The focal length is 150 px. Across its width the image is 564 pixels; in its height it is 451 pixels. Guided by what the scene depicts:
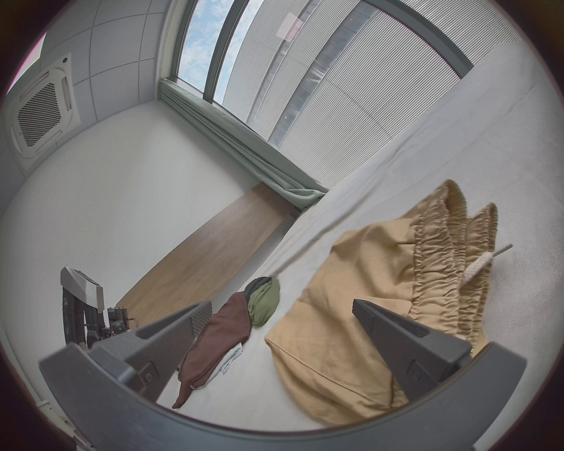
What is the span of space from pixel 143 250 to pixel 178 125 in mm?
1438

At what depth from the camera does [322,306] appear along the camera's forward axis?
0.157 meters

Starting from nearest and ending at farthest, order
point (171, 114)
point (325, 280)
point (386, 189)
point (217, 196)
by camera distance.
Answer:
point (325, 280) → point (386, 189) → point (217, 196) → point (171, 114)

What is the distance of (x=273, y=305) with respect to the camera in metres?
0.353

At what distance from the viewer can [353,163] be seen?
0.949 meters

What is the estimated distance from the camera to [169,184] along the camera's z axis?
1026 millimetres

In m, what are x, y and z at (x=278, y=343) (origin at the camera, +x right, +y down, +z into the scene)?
(-0.004, 0.144, 0.158)

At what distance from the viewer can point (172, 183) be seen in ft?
3.420

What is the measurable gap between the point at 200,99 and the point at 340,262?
1.858 m

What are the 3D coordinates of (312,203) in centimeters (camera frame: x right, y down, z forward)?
(24.5, -17.7, 119.9)

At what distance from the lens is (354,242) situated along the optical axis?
212mm

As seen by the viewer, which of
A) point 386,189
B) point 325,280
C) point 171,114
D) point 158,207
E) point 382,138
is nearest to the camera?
point 325,280

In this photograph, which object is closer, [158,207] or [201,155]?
[158,207]

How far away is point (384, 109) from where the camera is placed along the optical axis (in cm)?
65.3

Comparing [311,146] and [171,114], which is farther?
[171,114]

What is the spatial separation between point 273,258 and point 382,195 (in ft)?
2.026

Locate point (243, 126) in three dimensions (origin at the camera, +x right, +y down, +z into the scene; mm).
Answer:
(-322, -847, 1134)

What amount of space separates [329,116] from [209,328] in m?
1.272

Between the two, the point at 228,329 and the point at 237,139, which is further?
the point at 237,139

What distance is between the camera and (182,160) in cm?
117.1

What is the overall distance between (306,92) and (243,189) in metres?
0.909

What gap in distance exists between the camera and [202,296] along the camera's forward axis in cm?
77.7

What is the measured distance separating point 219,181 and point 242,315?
1.136 m
